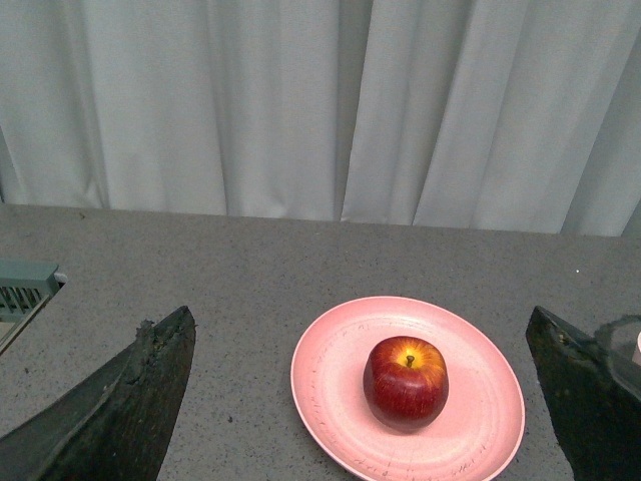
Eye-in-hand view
* **spatial distance the apple at pixel (x=406, y=383) to the plate at pixel (x=331, y=400):** 9.4 cm
* **the plate distance to camera:** 39.6 cm
* **width of the apple in scene:** 7.4 cm
* **the apple distance from lens:** 33.6 cm
